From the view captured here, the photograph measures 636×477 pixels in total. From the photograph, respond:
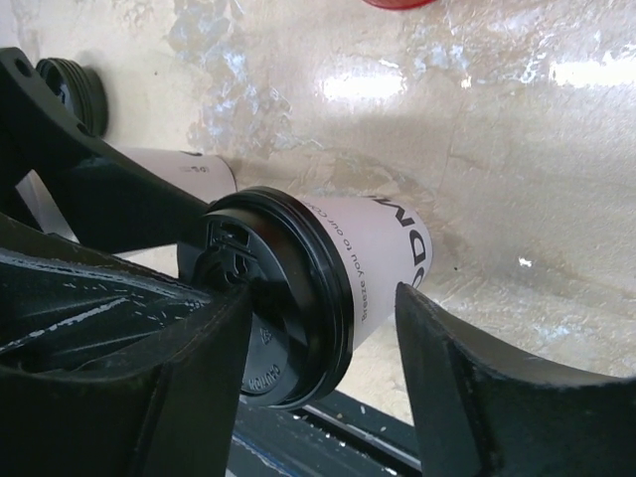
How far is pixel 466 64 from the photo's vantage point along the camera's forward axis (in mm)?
194

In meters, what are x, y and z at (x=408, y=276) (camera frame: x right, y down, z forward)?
(0.040, 0.016, 0.189)

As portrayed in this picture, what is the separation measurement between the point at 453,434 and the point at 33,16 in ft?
2.177

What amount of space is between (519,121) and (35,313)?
0.713ft

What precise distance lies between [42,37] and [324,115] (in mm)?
468

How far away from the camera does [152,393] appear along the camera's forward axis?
66 mm

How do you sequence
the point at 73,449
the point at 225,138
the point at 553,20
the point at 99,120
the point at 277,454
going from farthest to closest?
the point at 99,120 > the point at 277,454 > the point at 225,138 > the point at 553,20 > the point at 73,449

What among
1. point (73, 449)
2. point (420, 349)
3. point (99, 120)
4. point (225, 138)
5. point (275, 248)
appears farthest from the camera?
point (99, 120)

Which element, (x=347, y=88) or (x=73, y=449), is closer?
(x=73, y=449)

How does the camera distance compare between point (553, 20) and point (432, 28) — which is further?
point (432, 28)

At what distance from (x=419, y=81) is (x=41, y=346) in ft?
0.693

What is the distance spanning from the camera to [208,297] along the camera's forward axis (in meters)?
0.151

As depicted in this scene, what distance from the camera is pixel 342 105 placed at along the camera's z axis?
243 mm

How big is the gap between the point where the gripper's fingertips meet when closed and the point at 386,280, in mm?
31

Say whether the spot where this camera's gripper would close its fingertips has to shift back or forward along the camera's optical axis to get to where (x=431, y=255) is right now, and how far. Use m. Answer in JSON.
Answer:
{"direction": "forward", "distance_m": 0.072}

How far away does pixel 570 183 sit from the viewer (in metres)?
0.177

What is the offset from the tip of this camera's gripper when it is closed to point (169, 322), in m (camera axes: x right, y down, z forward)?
(-0.060, 0.013, 0.003)

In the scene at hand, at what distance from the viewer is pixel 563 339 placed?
0.630 ft

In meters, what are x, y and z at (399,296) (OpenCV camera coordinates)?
(0.027, 0.019, 0.140)

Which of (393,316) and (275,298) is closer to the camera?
(275,298)

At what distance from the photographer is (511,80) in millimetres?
183

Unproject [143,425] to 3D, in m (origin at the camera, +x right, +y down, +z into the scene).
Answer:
(-0.030, 0.029, 0.063)

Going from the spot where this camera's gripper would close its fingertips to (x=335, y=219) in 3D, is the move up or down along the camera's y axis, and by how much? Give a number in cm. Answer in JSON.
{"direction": "up", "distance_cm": 2.8}

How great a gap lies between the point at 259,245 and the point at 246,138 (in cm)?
19.0

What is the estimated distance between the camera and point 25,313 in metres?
0.136

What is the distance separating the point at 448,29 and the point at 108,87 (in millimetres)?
373

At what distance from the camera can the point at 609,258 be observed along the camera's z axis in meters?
0.174
